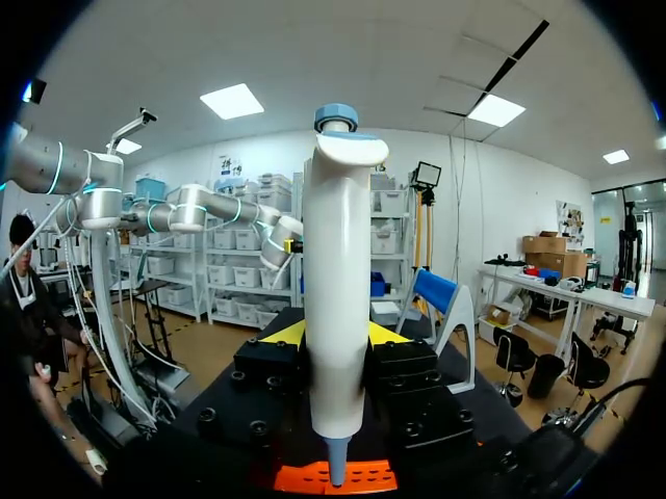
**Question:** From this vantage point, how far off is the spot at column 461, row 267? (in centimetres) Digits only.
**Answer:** 263.8

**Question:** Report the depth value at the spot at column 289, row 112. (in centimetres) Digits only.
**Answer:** 230.9

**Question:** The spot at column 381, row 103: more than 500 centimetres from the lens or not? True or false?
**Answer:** false

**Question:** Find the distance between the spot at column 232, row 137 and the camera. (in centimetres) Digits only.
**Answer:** 278.4

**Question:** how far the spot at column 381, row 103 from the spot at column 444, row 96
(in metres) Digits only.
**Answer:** 0.733

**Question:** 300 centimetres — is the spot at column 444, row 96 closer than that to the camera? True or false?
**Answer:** true

